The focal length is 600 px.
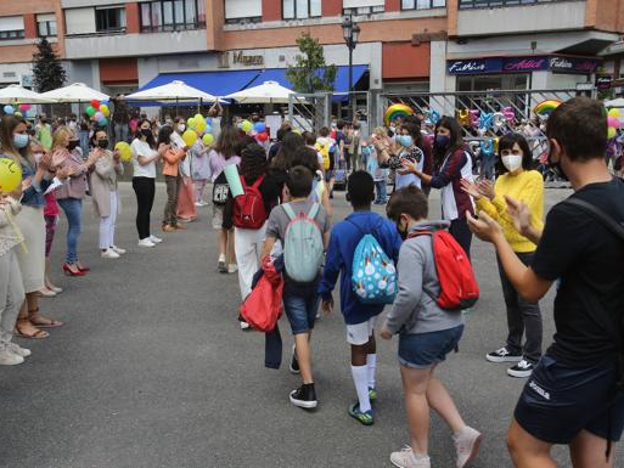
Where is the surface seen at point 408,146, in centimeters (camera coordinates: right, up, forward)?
(121, 110, 763)

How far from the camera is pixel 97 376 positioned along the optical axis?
15.4ft

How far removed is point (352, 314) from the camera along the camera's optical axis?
3.77m

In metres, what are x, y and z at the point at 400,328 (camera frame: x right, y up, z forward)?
(0.48, -0.51, 3.28)

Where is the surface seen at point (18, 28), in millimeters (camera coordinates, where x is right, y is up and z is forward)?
(-18767, 13161, 38026)

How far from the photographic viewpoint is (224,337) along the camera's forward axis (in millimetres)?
5596

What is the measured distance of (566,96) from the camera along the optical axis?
16.3 metres

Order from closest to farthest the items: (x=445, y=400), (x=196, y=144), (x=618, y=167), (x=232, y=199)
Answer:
(x=445, y=400) < (x=232, y=199) < (x=196, y=144) < (x=618, y=167)

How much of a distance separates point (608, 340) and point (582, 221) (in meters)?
0.45

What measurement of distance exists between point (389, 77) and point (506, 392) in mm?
28115

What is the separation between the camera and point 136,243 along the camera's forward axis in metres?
9.66

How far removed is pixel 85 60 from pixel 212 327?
35.5 m

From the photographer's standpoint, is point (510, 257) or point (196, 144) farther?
point (196, 144)

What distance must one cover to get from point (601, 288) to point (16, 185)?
4.08 metres

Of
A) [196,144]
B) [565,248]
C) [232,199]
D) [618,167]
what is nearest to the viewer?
[565,248]

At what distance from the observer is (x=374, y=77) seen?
31.2 meters

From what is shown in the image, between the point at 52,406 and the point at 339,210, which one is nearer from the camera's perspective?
the point at 52,406

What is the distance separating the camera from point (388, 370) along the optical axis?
482 cm

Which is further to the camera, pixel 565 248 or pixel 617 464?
pixel 617 464

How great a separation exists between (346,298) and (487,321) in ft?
8.95

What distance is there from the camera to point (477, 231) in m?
2.60

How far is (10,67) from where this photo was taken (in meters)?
38.2

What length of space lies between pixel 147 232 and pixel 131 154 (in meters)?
1.30
